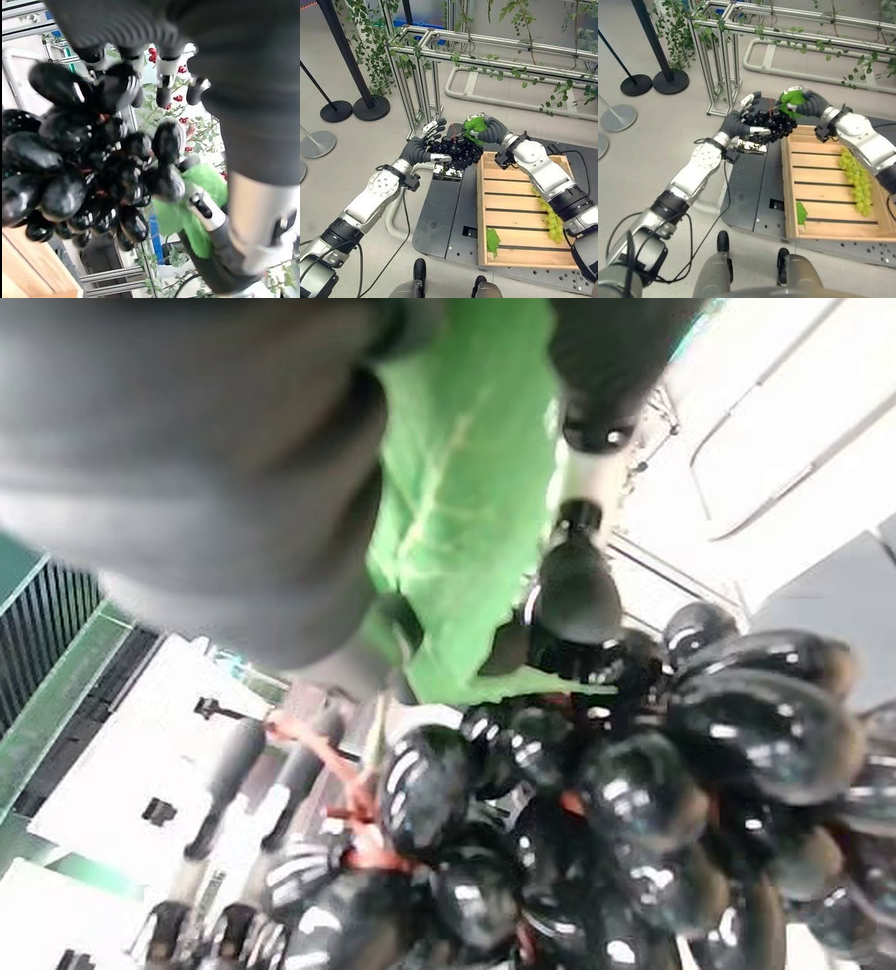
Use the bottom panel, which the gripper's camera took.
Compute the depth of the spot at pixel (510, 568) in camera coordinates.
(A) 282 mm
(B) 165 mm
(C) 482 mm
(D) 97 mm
(D)
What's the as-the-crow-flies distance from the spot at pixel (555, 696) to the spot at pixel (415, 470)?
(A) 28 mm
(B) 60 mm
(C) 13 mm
(B)
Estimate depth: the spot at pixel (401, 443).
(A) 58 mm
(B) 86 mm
(B)
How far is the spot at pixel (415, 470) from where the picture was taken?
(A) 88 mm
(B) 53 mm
(A)
